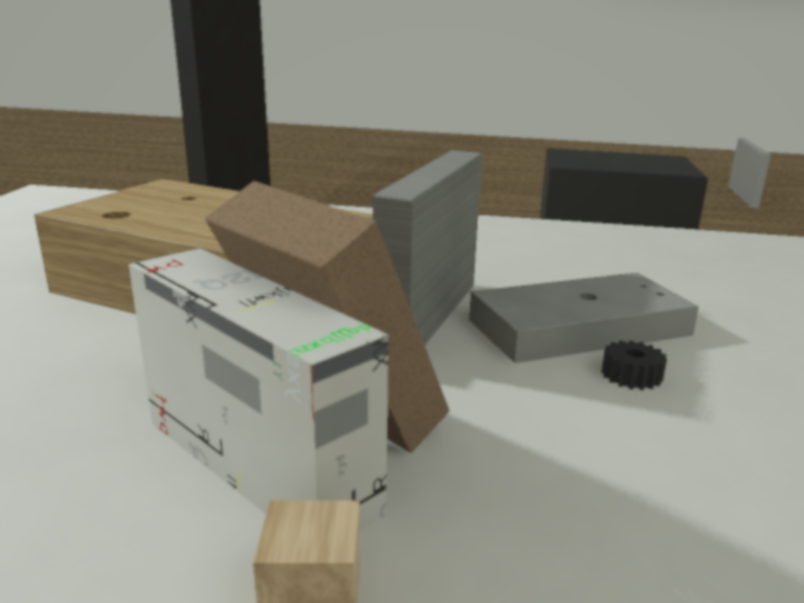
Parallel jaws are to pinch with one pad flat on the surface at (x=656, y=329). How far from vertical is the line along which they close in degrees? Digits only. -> 90
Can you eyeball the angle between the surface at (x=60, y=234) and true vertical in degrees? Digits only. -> 0
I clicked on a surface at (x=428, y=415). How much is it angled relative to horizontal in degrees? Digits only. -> 90
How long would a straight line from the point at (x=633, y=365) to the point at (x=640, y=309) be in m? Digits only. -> 0.06
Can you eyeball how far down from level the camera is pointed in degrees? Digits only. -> 22
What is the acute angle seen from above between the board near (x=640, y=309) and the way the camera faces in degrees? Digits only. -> 70
